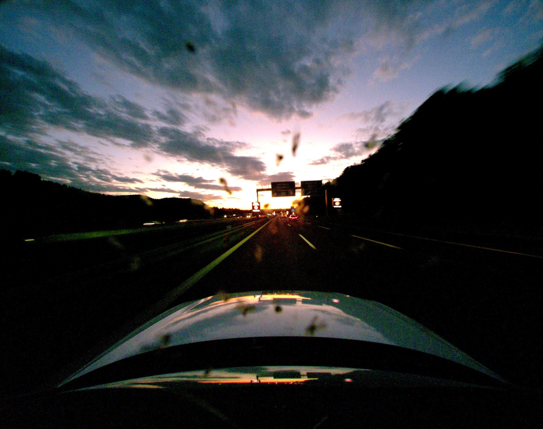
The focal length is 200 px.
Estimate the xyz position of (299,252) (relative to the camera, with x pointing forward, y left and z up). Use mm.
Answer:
(8167, -975, -1562)

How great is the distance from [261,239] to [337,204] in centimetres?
3313

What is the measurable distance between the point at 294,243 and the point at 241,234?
5323 mm

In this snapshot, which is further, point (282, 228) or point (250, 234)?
point (282, 228)

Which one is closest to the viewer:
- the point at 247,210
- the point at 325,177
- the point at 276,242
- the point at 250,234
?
the point at 276,242

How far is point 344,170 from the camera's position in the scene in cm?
5272

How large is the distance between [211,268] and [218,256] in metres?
1.60

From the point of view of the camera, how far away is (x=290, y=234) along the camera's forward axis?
1607 cm

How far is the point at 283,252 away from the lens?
8250mm

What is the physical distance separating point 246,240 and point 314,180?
3704cm

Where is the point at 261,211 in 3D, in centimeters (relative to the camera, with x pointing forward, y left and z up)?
(4304, 293, 35)

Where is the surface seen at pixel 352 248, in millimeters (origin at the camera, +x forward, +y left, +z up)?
(9029, -3429, -1526)

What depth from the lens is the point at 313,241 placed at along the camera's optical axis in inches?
452

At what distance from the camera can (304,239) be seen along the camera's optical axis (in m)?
12.3

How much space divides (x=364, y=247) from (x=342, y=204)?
34865 mm

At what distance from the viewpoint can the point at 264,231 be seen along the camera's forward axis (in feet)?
60.5

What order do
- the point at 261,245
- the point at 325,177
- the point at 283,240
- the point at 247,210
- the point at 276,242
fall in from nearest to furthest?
the point at 261,245
the point at 276,242
the point at 283,240
the point at 247,210
the point at 325,177

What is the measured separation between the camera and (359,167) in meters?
42.1

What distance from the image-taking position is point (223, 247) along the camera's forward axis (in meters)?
9.83

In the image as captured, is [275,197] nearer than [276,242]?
No

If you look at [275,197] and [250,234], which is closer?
[250,234]

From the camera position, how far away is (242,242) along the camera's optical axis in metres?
11.5

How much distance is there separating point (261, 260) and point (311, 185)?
4141 cm
